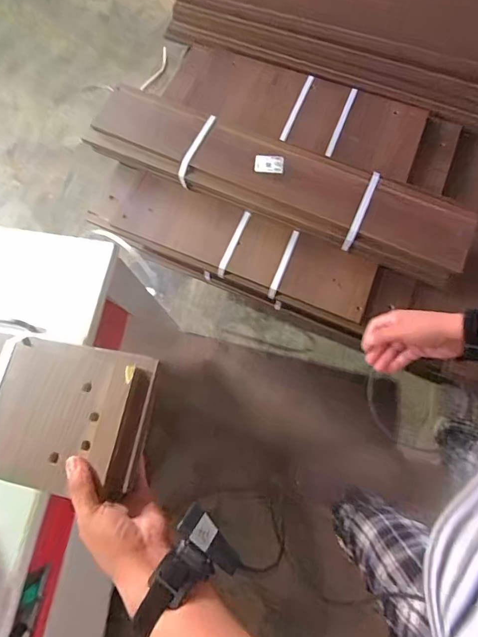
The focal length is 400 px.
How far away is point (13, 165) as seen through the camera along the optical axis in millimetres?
1427

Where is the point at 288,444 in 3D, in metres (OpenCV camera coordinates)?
(0.148, 0.353, 1.246)

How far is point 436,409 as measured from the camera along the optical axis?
119.6 centimetres

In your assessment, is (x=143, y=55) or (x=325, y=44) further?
(x=143, y=55)

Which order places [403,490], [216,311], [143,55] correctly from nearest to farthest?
[403,490]
[216,311]
[143,55]

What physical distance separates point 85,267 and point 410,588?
61.9 centimetres

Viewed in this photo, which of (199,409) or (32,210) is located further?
(32,210)

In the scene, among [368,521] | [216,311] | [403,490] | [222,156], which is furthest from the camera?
[216,311]

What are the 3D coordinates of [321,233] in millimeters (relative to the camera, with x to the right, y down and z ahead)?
(175, -188, 821)

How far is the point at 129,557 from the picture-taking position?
409 mm

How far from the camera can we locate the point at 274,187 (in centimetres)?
81.5

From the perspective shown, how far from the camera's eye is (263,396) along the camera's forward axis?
50.05 inches

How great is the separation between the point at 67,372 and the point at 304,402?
0.892 metres

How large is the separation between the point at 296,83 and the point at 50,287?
0.806 metres

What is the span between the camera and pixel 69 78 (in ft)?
4.785

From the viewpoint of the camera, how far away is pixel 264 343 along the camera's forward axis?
131.3 cm

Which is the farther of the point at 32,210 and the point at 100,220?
the point at 32,210

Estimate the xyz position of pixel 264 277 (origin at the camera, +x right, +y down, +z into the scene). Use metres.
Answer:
(0.068, -0.121, 1.041)

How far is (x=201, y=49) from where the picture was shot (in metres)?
0.970

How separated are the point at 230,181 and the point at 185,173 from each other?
99 millimetres

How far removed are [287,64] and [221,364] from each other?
0.886 metres

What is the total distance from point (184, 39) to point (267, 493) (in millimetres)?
1297

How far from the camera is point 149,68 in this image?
1.572 metres
